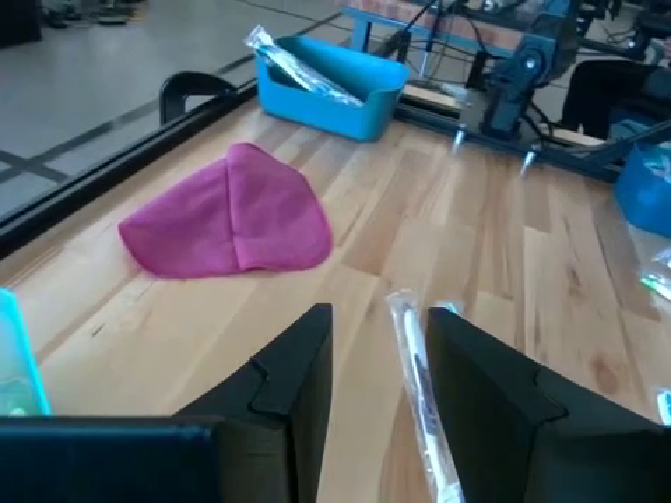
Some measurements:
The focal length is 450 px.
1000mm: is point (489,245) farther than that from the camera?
no
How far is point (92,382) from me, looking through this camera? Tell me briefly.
282mm from the camera.
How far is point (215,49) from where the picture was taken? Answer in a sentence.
It's about 3620mm away.
